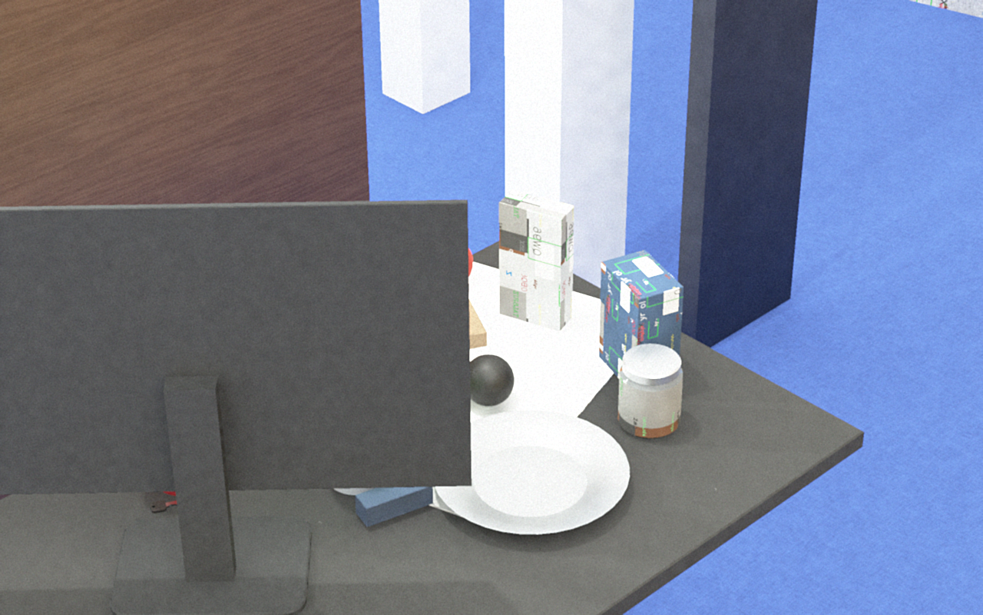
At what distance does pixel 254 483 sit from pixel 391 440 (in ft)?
0.538

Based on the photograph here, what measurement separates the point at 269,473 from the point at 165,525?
20.5 centimetres

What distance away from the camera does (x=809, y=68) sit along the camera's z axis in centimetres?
386.9

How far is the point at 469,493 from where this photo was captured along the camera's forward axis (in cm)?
245.5

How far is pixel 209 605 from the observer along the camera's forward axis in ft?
7.527

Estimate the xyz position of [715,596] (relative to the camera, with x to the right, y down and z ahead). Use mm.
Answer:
(376, 484, 3437)

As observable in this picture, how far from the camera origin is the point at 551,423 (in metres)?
2.555

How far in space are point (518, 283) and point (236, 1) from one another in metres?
0.560

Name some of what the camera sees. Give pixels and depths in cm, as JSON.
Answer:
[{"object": "plate", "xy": [539, 473], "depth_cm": 249.2}, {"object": "block", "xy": [391, 503], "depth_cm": 241.5}]

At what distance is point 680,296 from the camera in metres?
2.572

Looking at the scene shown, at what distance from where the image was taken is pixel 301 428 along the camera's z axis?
2.241 metres

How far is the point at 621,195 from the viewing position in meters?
3.924

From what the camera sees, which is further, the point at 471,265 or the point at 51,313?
the point at 471,265

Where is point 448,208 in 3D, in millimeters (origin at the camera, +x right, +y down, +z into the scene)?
(-44, -101, 2088)

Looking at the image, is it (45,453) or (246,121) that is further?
(246,121)

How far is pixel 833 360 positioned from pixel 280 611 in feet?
6.388

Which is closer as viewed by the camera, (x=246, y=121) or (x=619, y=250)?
(x=246, y=121)

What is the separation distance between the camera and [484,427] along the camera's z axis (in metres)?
2.548
